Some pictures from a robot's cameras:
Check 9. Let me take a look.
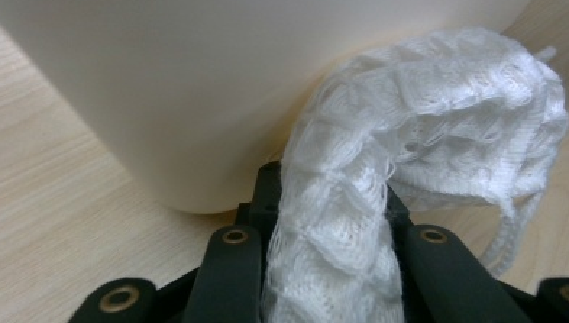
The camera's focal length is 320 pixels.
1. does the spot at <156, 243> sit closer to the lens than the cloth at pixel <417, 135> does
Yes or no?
No
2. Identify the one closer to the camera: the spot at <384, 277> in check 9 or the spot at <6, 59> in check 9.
spot at <384, 277> in check 9
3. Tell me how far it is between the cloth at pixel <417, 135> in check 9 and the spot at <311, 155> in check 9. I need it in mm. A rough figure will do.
32
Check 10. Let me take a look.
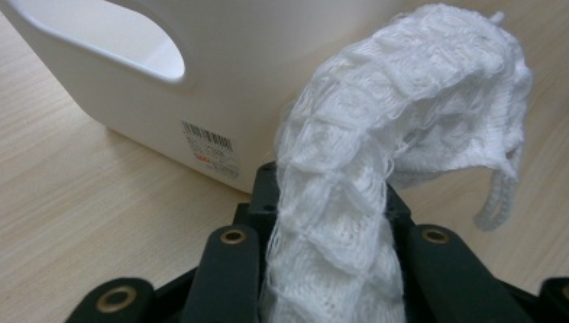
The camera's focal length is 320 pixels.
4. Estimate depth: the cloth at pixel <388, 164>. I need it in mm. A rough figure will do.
79
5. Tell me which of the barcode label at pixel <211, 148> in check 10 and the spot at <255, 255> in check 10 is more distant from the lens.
barcode label at pixel <211, 148> in check 10
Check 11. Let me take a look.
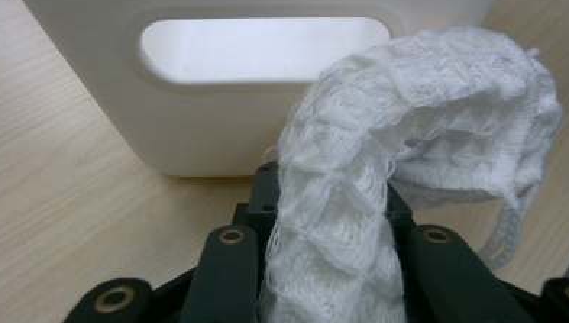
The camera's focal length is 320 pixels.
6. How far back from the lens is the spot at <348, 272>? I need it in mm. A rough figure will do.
63
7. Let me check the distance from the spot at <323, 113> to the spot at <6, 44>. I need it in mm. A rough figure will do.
326
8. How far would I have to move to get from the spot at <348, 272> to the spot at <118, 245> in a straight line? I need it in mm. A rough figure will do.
155
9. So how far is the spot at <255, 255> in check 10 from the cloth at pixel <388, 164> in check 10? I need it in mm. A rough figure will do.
39
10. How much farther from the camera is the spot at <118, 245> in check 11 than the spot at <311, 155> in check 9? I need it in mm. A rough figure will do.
99
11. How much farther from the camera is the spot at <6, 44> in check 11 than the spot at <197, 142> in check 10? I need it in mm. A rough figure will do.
113
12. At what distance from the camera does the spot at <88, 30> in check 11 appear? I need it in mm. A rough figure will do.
104
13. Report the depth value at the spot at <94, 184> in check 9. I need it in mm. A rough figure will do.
147
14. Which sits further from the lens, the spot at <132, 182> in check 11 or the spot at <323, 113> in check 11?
spot at <132, 182> in check 11
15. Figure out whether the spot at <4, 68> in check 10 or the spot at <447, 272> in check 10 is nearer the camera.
spot at <447, 272> in check 10
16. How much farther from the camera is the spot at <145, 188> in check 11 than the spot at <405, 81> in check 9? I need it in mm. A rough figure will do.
114
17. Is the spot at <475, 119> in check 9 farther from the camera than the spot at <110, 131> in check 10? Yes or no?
No
